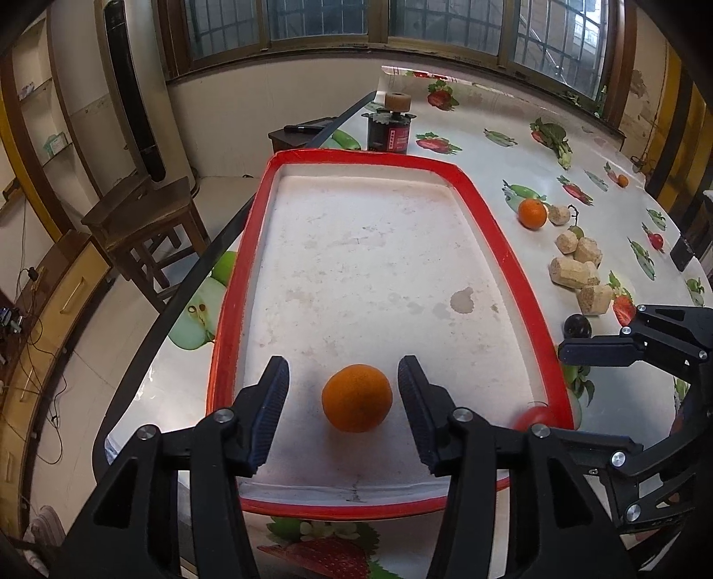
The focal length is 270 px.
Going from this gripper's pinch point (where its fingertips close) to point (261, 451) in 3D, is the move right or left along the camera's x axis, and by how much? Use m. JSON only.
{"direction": "left", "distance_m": 0.025}

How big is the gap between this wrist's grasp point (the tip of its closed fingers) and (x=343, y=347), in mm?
39

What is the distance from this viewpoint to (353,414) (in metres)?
0.12

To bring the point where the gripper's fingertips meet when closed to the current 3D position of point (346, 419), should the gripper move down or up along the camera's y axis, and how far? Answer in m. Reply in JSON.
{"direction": "down", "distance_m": 0.026}

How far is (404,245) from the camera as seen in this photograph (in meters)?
0.22

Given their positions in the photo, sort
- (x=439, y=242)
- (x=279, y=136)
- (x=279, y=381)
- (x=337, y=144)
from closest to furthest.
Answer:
(x=279, y=381) → (x=439, y=242) → (x=337, y=144) → (x=279, y=136)

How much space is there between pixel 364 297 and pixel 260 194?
0.406 ft

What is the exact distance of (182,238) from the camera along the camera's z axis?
1.39 meters

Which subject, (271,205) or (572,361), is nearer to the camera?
(572,361)

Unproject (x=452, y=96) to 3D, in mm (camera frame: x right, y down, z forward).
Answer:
(255, -456, 484)

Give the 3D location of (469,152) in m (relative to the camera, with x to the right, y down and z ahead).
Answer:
(0.205, -0.226, 0.369)

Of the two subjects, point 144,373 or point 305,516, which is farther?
point 144,373

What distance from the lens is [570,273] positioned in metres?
0.19

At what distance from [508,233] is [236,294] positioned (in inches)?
10.50

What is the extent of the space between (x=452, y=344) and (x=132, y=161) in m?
2.20

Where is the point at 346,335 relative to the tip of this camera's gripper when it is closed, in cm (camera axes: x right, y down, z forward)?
(0.2, -0.7, 4.4)

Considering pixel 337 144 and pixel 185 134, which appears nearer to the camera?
pixel 337 144

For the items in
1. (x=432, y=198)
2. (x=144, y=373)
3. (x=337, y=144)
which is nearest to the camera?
(x=144, y=373)

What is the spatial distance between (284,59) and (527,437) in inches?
64.92

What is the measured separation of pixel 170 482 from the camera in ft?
0.18

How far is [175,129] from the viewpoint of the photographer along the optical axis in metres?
1.31

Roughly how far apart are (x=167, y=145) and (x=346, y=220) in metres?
1.78

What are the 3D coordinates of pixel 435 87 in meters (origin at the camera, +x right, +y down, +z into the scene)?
(0.213, -0.474, 0.478)

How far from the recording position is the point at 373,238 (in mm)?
228

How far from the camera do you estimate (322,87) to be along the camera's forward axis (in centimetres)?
115.1

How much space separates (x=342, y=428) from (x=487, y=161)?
1.402 feet

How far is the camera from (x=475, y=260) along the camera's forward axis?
221mm
